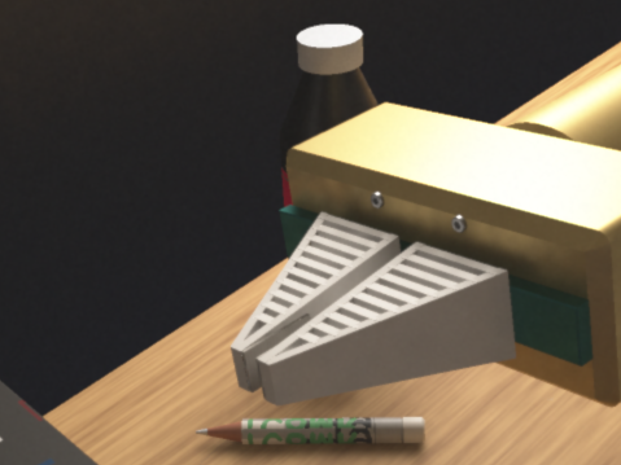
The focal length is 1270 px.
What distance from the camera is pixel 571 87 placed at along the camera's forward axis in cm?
91.5

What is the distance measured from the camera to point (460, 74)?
4.263 ft

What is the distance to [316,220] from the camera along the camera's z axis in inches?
16.16

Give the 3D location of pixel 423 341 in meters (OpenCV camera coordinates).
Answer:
(0.032, 0.031, 0.360)

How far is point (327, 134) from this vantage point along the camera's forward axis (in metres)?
0.438

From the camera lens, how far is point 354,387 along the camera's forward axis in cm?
35.9

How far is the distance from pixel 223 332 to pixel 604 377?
32.5cm

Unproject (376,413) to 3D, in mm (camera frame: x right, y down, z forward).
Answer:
(31, 85, 591)

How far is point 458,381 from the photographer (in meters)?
0.611

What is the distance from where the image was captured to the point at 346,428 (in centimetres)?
56.6

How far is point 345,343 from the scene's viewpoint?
1.157 feet
